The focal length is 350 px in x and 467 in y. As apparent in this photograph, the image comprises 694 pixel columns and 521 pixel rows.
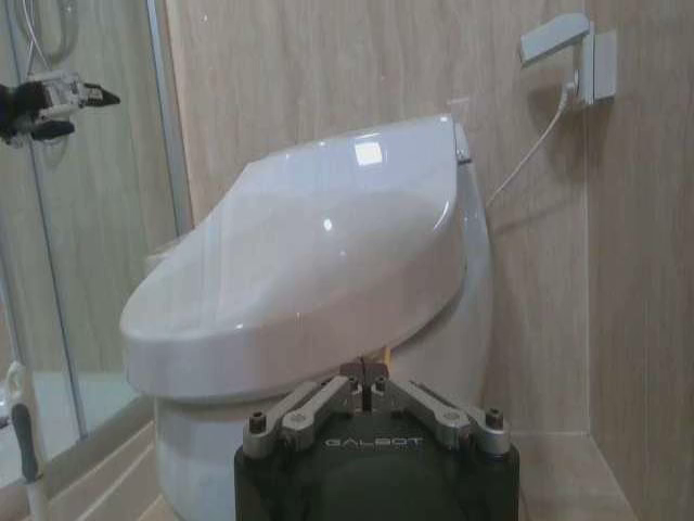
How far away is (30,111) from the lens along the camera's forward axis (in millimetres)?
432

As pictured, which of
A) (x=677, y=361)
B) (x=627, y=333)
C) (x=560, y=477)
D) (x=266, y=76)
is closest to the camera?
(x=677, y=361)

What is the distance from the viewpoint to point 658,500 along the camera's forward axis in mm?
448

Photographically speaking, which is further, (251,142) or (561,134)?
(251,142)

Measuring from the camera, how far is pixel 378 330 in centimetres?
25.3

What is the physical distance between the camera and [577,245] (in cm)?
77.2

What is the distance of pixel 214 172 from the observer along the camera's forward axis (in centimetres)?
102.1

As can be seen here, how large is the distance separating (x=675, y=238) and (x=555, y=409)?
1.545 feet

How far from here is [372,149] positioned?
522 millimetres

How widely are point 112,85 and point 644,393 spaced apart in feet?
3.84

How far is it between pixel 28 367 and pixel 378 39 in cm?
90.0

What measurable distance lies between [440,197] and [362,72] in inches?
23.84

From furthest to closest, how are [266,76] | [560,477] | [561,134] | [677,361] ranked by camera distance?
[266,76] → [561,134] → [560,477] → [677,361]

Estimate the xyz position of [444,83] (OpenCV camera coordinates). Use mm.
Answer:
(222, -325, 839)

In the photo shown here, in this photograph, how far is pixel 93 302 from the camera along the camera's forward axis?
802mm

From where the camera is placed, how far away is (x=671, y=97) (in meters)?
0.43

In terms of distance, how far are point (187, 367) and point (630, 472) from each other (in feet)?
2.08

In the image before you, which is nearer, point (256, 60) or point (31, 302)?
point (31, 302)

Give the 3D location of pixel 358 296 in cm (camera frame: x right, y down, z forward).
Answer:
(0.5, 1.7, 24.5)

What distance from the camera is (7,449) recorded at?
59.8 centimetres

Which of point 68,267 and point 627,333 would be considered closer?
point 627,333

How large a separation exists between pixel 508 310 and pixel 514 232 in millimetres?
138

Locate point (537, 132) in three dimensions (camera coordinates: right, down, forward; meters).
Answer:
(0.425, -0.225, 0.799)
